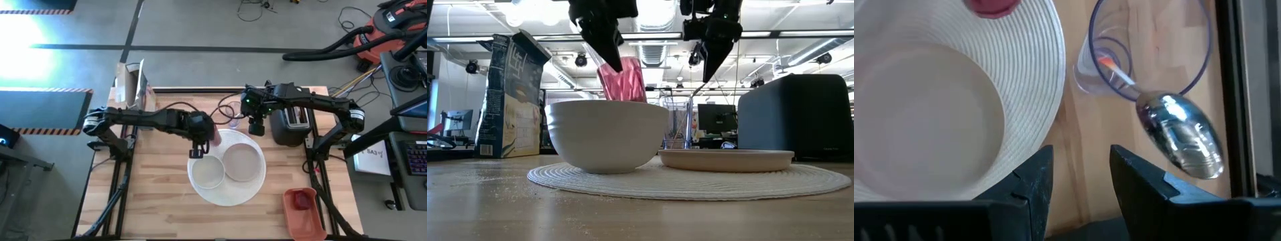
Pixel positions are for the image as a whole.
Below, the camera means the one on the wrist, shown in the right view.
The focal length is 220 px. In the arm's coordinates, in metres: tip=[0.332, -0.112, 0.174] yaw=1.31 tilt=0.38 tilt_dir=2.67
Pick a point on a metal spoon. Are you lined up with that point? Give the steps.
Metal spoon: at (1180, 137)
Going straight down, the gripper lands at: (1064, 136)
Gap right in the picture ≈ 0.051 m
Gap up in the picture ≈ 0.011 m
Picture right, in the arm's axes = (cos(yaw), sin(yaw)) = (cos(1.31), sin(1.31)) = (0.258, 0.966)
Picture up, in the arm's axes = (-sin(yaw), cos(yaw)) = (-0.966, 0.258)
Move = gap right * picture right + gap up * picture up = 0.051 * (0.258, 0.966) + 0.011 * (-0.966, 0.258) = (0.003, 0.052) m
New position = tip + move = (0.332, -0.112) + (0.003, 0.052) = (0.335, -0.060) m
Distance to move = sqrt(0.003^2 + 0.052^2) = 0.052 m
Lined up (within 0.02 m)? 0.052 >= 0.02, so no
